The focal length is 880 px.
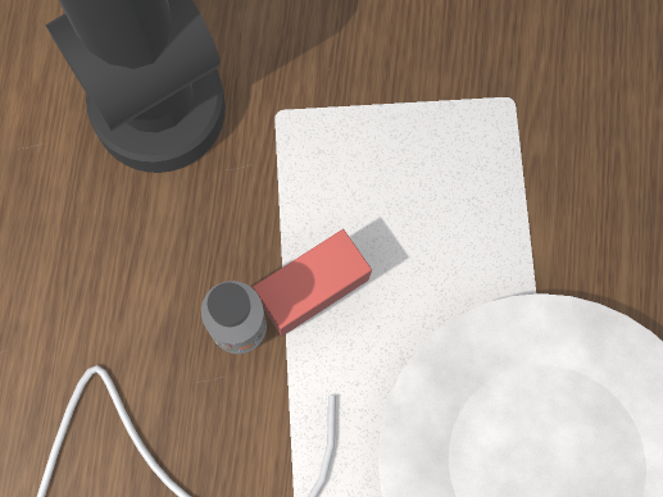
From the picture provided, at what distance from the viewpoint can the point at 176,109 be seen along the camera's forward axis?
2.286 feet

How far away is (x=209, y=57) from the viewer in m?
0.63

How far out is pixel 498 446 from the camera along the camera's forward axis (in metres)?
0.69

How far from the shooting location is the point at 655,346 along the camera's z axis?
0.71m

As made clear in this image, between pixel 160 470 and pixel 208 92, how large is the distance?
12.12 inches

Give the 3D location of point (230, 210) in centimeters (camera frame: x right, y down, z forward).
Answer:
(-8.5, -3.2, 73.9)

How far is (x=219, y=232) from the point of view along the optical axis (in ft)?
2.41

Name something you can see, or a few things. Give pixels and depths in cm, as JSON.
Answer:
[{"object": "plate", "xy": [552, 469], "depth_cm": 69.1}, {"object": "bottle", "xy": [234, 317], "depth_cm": 61.4}, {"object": "block", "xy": [313, 282], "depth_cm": 68.3}]

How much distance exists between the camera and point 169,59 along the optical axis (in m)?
0.61

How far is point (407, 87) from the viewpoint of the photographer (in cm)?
77.0

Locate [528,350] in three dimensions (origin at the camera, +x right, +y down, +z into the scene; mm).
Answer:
(156, 81, 709)

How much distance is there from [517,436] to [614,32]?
35.9cm

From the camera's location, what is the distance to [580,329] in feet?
2.33
